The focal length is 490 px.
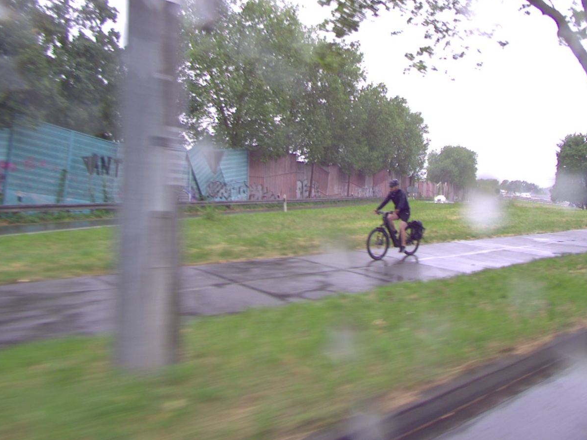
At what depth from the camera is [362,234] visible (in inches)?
624

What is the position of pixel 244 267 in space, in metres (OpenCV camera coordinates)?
(-0.92, 0.86, 9.58)

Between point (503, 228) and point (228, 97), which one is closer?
point (503, 228)

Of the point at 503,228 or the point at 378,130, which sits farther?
the point at 378,130

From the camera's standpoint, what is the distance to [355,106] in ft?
189

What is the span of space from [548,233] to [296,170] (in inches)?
1314

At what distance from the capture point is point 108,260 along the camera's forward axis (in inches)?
390

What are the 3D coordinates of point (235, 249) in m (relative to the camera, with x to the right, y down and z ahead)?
(-1.31, 0.65, 11.43)

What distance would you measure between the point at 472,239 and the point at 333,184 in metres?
43.7

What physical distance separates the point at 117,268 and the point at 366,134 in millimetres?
58055

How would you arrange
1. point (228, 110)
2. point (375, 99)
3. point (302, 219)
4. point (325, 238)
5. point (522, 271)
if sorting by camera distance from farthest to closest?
point (375, 99), point (228, 110), point (302, 219), point (325, 238), point (522, 271)

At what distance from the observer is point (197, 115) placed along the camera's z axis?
3548cm

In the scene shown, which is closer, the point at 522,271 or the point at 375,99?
the point at 522,271

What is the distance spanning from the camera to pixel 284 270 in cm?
926

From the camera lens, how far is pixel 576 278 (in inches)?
307

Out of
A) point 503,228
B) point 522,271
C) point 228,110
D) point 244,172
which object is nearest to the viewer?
point 522,271

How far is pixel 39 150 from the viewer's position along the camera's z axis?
2471cm

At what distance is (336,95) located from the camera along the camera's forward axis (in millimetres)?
48028

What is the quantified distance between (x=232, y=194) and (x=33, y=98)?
16.5 metres

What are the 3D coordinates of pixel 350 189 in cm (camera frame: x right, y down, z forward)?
(759, -385, 6374)

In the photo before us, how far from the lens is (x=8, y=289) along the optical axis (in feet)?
25.0

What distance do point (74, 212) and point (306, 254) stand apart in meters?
18.0

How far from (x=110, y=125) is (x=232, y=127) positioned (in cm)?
982
